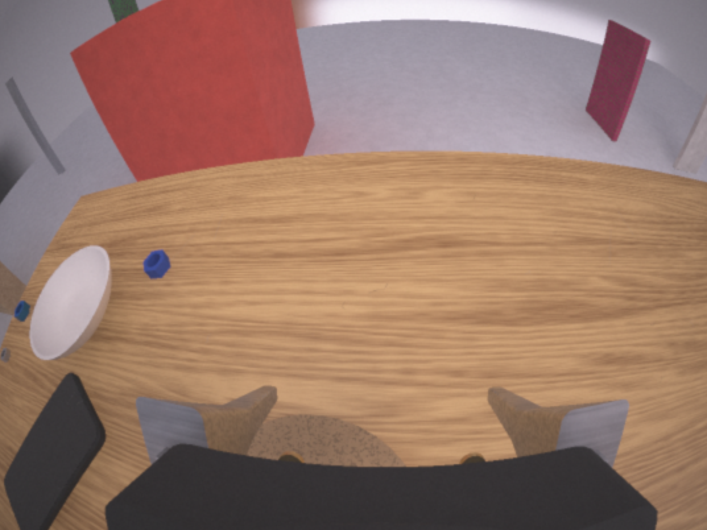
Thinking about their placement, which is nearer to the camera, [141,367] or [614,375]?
[614,375]

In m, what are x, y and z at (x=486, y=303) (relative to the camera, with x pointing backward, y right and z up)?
(-0.172, 0.074, -0.022)

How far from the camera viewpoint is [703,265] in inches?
6.16

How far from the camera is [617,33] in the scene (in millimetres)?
1033

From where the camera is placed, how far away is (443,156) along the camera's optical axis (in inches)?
10.18

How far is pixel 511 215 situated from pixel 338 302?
0.441 ft

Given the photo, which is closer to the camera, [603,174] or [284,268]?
[284,268]

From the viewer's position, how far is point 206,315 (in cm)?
19.1

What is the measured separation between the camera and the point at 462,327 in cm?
16.6

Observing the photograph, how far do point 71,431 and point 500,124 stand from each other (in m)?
1.857

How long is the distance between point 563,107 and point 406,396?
7.321 ft

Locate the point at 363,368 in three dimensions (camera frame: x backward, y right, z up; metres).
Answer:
(-0.160, 0.005, -0.052)

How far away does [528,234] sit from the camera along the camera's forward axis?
0.198 m

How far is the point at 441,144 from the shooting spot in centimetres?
140.4

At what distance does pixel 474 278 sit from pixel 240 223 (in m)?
0.171

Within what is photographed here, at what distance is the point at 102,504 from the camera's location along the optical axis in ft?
0.387

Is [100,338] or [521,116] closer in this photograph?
[100,338]
